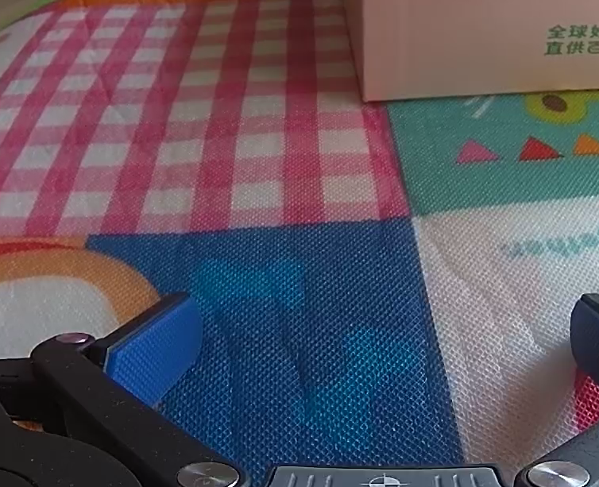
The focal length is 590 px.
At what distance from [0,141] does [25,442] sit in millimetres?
200

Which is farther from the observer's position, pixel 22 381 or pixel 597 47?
pixel 597 47

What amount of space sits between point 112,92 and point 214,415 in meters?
0.170

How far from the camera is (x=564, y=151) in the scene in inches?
7.97

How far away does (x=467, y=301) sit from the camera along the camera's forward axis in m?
0.160

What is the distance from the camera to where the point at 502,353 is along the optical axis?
147 millimetres

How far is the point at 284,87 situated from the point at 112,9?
0.498 feet

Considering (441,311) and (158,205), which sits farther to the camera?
(158,205)

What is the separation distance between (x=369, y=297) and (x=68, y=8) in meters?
0.287

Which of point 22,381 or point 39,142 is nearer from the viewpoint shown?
point 22,381

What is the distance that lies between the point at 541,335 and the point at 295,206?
3.48 inches

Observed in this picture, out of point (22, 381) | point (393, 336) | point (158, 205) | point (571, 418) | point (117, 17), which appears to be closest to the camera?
point (22, 381)

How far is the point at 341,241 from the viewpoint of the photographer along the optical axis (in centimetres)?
18.2

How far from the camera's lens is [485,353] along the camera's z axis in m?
0.148

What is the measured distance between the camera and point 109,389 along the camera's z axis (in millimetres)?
86

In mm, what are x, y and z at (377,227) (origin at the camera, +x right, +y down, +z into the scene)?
(24, -5, 185)

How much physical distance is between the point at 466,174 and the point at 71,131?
0.161m

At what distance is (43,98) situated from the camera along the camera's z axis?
255mm

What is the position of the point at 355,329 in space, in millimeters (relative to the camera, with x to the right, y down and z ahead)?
(15, 23, 159)

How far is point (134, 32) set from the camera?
0.303 m

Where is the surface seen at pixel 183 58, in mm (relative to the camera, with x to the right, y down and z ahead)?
(-59, -89, 279)

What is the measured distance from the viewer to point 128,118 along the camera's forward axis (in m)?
0.241

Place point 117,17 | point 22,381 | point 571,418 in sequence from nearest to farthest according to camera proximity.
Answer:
point 22,381, point 571,418, point 117,17
